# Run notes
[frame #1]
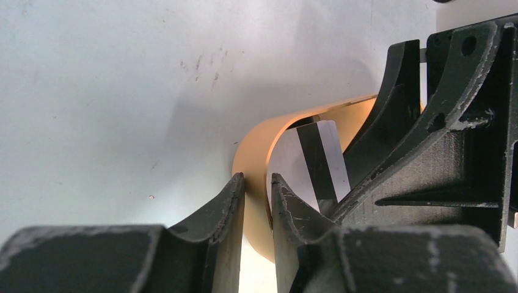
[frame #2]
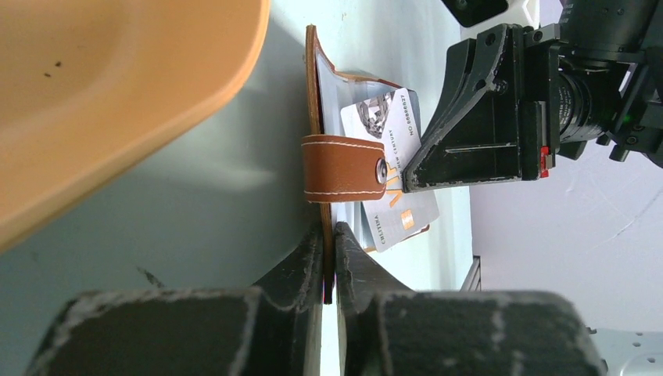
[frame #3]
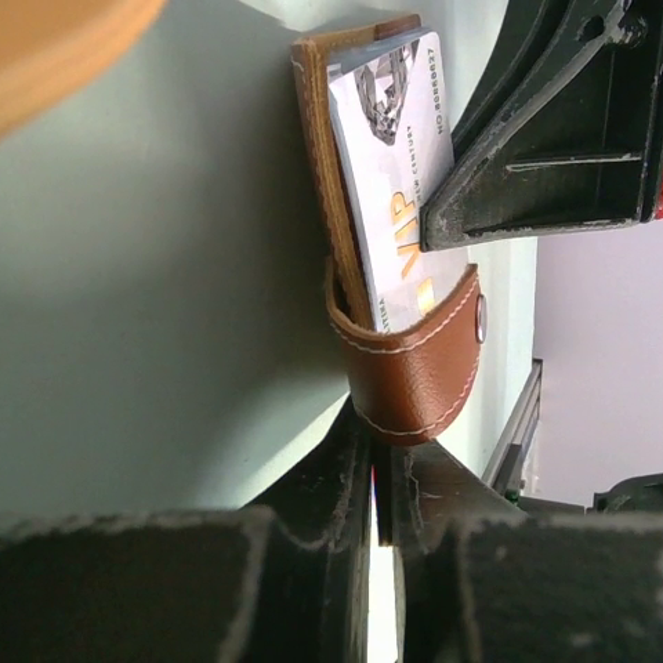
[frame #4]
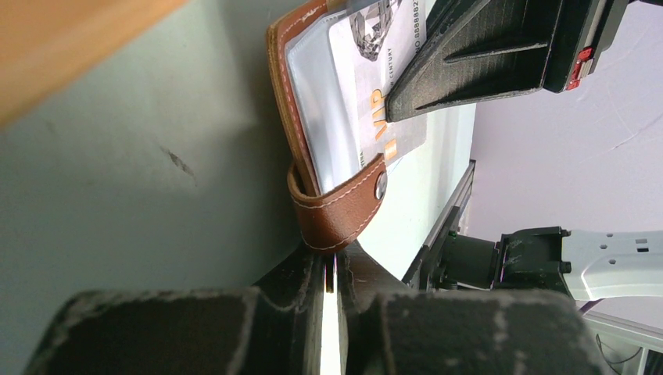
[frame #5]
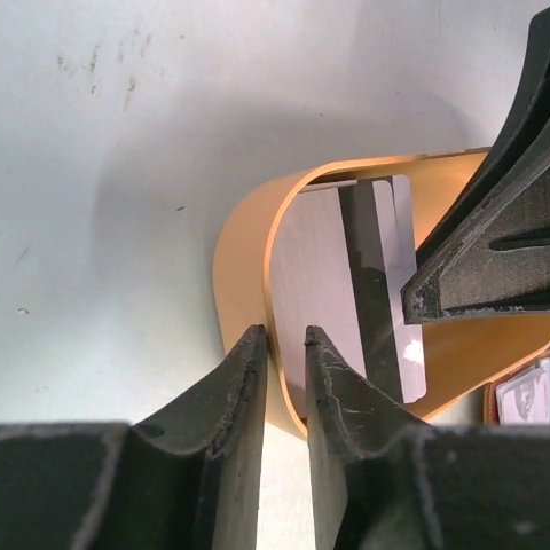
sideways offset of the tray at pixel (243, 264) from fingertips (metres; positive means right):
-0.013
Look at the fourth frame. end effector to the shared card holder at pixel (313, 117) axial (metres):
0.008
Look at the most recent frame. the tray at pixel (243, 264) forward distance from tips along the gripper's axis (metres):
0.021
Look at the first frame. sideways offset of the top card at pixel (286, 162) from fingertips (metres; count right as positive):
0.019
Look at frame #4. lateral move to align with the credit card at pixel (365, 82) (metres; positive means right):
0.016
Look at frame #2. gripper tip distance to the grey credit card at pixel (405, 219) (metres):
0.071
